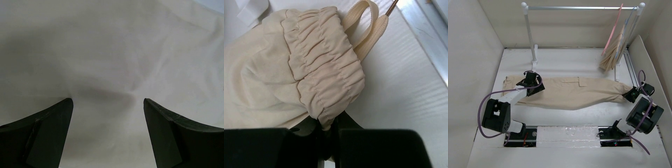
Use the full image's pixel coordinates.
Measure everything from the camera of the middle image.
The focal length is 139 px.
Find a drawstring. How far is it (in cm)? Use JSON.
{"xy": [367, 31], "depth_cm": 12.2}
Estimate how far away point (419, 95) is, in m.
0.12
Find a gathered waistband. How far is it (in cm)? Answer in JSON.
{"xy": [322, 66], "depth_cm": 10.0}
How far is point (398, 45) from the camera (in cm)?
12.1
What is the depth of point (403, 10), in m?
0.11
